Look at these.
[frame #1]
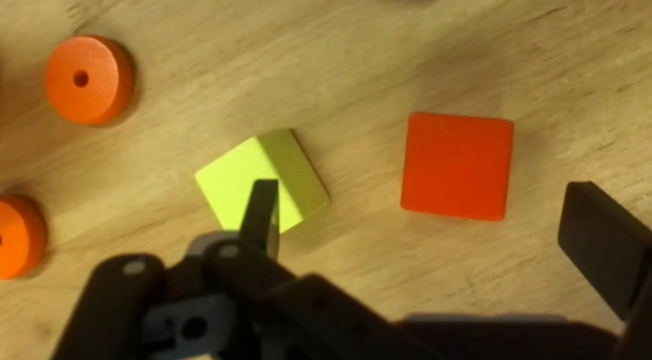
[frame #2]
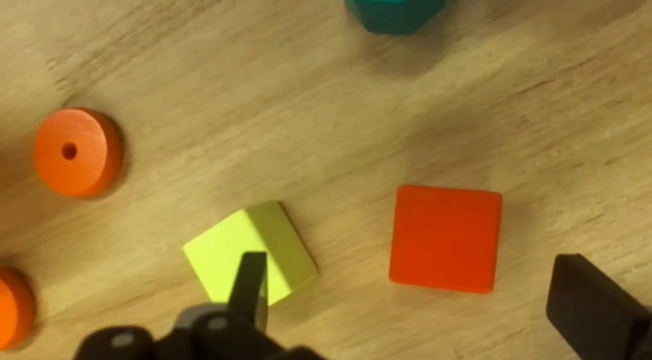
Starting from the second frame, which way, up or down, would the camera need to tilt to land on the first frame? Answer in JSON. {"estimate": "down"}
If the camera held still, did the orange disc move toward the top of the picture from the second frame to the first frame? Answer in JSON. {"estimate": "yes"}
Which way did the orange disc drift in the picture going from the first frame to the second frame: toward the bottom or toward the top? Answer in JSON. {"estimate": "toward the bottom"}
